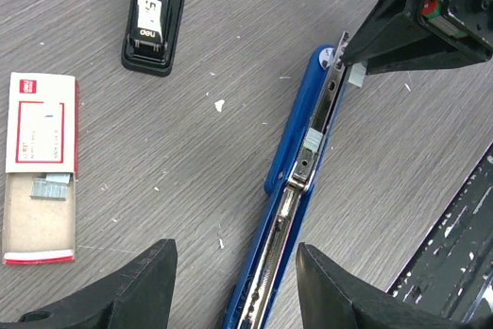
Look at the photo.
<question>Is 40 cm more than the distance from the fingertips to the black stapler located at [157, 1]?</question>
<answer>Yes</answer>
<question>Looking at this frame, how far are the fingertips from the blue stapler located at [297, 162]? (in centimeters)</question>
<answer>12.5 cm</answer>
